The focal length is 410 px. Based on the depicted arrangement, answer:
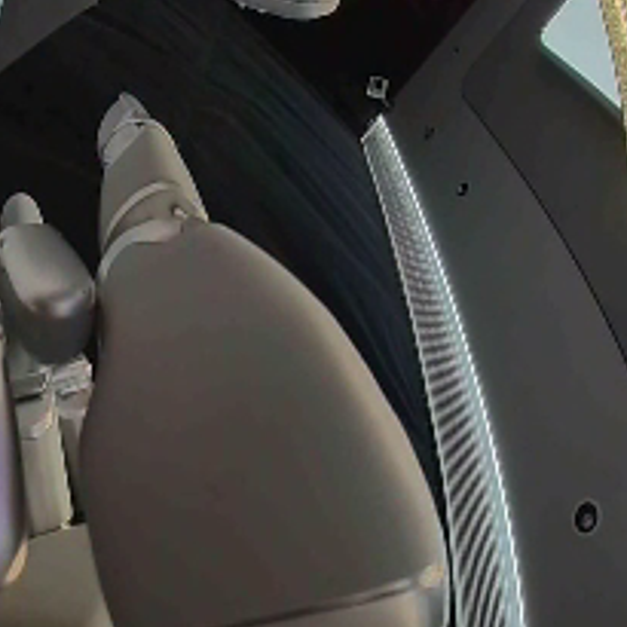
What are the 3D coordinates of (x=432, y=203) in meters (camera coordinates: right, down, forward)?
(0.727, -0.496, 2.477)

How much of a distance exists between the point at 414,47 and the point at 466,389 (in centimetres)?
208.3

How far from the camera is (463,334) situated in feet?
6.553

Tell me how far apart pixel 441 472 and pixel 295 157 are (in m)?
1.315

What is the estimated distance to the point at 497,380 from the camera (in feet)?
5.890

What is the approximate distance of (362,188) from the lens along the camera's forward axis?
2623 millimetres

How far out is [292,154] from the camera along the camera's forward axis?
6.433ft

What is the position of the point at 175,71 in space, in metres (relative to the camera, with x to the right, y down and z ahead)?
(-0.483, -0.749, 1.417)

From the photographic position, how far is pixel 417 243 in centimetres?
241.9

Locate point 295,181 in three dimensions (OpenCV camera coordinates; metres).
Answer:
(-0.068, -0.466, 1.845)

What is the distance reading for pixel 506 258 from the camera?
1.998m

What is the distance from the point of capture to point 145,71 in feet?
4.106

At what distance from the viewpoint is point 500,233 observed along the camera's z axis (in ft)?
6.801

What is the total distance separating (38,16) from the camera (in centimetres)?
39.5
